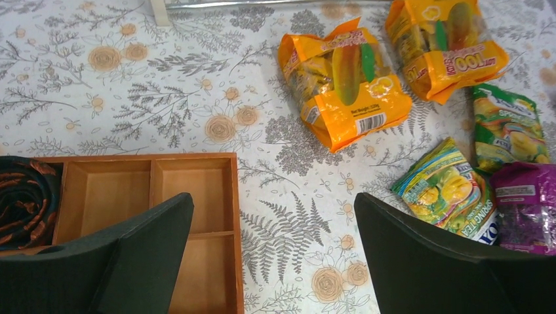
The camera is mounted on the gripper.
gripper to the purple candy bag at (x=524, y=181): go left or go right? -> right
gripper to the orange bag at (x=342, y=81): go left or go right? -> right
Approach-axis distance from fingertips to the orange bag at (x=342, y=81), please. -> approximately 8.7 inches
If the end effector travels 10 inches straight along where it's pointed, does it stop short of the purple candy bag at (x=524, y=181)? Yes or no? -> no
